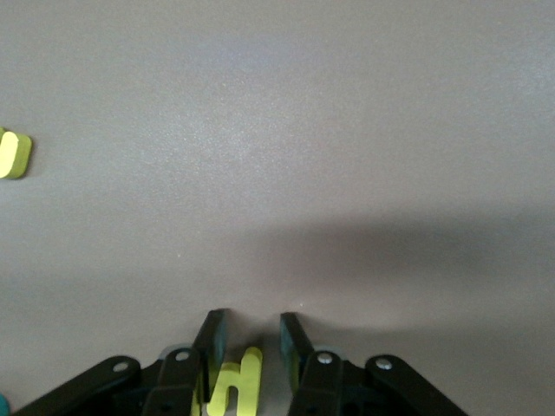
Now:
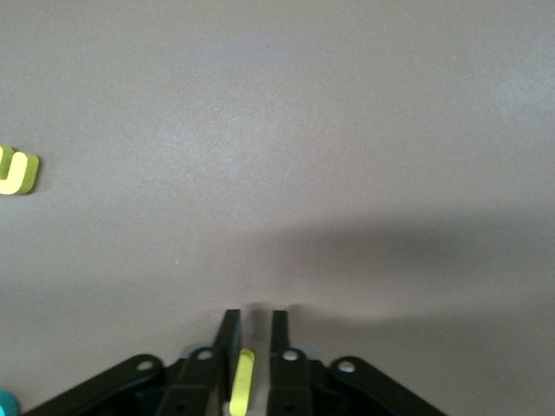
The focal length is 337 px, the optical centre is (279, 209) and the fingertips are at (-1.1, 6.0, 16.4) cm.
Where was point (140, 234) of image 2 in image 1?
[139, 223]
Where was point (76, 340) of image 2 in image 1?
[71, 338]
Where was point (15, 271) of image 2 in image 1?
[5, 262]
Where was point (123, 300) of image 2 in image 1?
[121, 295]
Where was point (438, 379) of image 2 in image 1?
[465, 390]
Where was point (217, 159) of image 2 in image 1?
[225, 141]
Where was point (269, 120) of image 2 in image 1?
[274, 114]
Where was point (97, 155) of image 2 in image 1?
[94, 136]
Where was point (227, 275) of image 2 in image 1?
[235, 270]
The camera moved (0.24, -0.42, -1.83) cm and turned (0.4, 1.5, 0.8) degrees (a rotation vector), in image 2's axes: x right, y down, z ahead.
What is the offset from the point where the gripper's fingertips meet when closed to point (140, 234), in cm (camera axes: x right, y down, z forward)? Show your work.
In image 1: (139, 223)
Lens distortion: small
With the camera's turn undone = (139, 223) rotated by (-0.4, -1.5, -0.8) degrees = (129, 228)
Shift in x = 129 - 140 = -11 px
Pixels from centre = 129 - 279 = -150 px
Depth = (focal length * move right - pixels from centre * move ahead) / shift = (337 * 0.24 - (-150) * (-1.83)) / (-11) = (80.88 - 274.5) / (-11) = -193.62 / (-11) = 17.6 cm
Right of the camera = (x - centre x) * depth / focal length = (140 - 279) * 17.6 / 337 = -7.3 cm
Down from the camera = (y - centre y) * depth / focal length = (234 - 209) * 17.6 / 337 = 1.3 cm
Offset = (right, down, depth) - fingertips = (-7.3, 1.3, 17.6) - (-1.1, 6.0, 16.4) = (-6.2, -4.7, 1.2) cm
Would closing now pinch that exact spot? no
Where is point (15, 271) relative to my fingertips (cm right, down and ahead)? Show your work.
In image 1: (5, 262)
Lens distortion: small
With the camera's turn undone = (5, 262) rotated by (-0.4, -1.5, -0.8) degrees = (-10, 270)
Shift in x = -10 - 15 = -25 px
Pixels from centre = -10 - 279 = -289 px
Depth = (focal length * move right - pixels from centre * move ahead) / shift = (337 * 0.24 - (-289) * (-1.83)) / (-25) = (80.88 - 528.87) / (-25) = -447.99 / (-25) = 17.9 cm
Right of the camera ~ -14.3 cm
Down from the camera ~ 3.4 cm
Offset = (right, down, depth) - fingertips = (-14.3, 3.4, 17.9) - (-1.1, 6.0, 16.4) = (-13.2, -2.6, 1.5) cm
Would closing now pinch that exact spot? no
